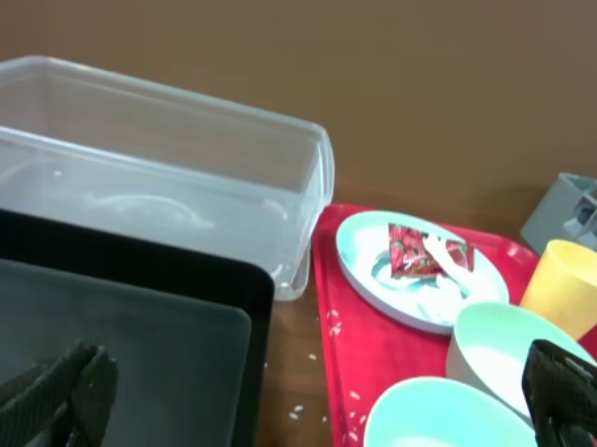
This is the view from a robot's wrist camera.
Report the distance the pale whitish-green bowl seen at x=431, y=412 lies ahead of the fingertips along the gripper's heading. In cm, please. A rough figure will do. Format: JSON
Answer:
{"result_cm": 12}
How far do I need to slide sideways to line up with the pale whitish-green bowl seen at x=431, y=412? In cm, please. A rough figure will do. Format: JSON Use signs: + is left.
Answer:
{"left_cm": -7}
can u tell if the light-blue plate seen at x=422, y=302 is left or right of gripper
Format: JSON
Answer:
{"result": "right"}
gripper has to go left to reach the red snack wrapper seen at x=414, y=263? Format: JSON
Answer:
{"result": false}
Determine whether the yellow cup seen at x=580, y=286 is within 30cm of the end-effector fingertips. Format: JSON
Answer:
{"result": false}
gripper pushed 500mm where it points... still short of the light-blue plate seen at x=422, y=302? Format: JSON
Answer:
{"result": false}
